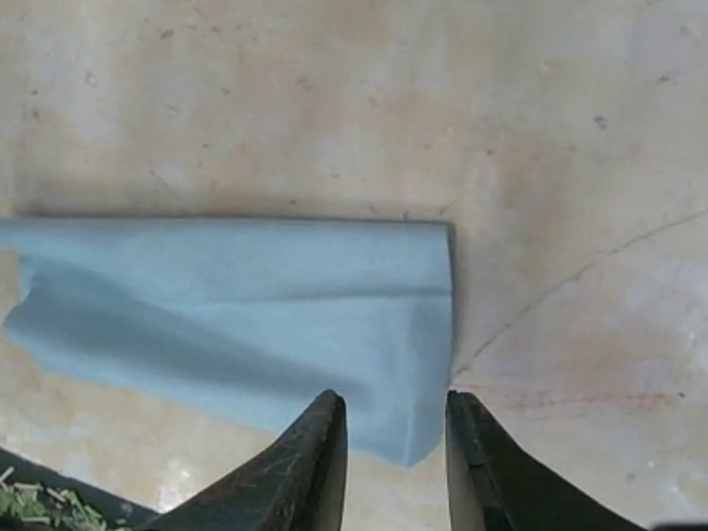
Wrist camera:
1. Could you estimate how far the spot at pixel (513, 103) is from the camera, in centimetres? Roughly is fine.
17 centimetres
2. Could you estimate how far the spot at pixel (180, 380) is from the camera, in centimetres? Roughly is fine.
21 centimetres
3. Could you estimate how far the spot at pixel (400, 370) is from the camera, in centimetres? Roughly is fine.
19 centimetres
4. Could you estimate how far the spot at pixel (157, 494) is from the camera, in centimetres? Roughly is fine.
23 centimetres
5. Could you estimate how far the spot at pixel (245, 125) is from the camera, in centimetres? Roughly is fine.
20 centimetres
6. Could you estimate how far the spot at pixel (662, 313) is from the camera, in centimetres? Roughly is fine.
17 centimetres
